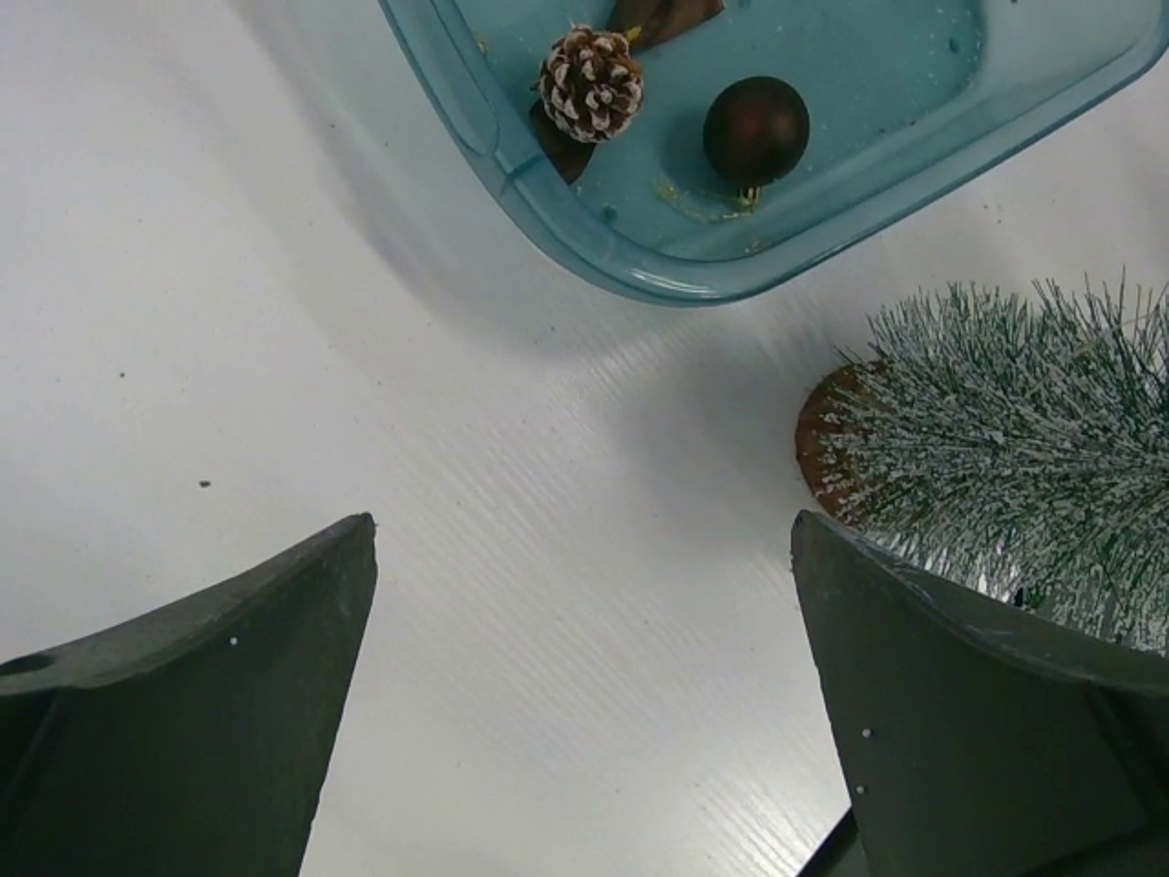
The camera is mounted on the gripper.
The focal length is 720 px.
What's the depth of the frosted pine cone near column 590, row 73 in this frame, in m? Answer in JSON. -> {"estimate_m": 0.289}
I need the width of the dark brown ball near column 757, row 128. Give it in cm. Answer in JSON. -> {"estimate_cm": 4.7}
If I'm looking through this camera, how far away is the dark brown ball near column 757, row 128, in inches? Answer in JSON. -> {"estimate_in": 12.2}
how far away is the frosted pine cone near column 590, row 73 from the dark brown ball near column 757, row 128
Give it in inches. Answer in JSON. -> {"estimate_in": 3.0}
